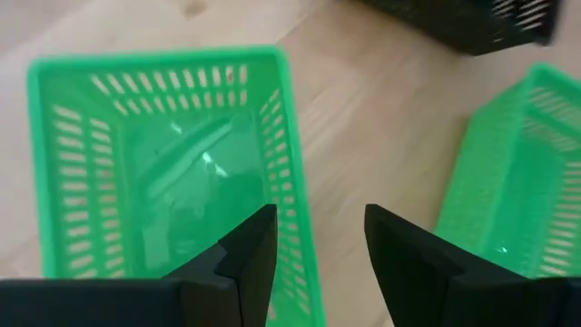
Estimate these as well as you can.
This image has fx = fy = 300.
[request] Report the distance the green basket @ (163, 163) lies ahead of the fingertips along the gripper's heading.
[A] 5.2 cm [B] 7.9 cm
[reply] [B]
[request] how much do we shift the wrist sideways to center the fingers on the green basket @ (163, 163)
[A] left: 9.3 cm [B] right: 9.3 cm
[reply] [A]
